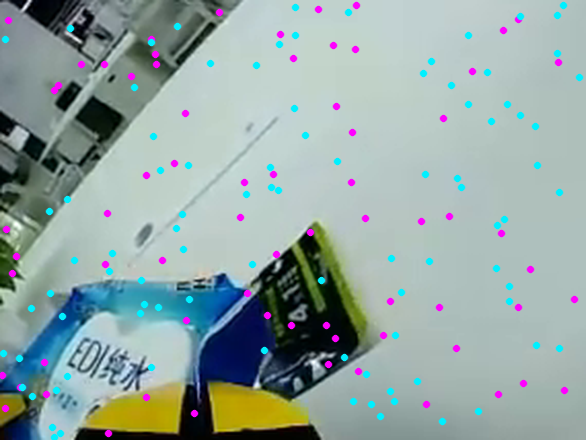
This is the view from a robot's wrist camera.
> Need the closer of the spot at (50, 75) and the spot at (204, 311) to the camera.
The spot at (204, 311)
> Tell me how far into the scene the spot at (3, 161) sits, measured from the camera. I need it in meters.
4.93 meters
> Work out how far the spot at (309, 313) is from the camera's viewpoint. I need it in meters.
0.30 meters
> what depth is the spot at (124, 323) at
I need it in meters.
0.17 meters
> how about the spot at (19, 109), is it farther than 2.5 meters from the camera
Yes
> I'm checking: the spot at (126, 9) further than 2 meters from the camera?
Yes
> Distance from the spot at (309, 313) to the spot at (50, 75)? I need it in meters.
5.85 meters
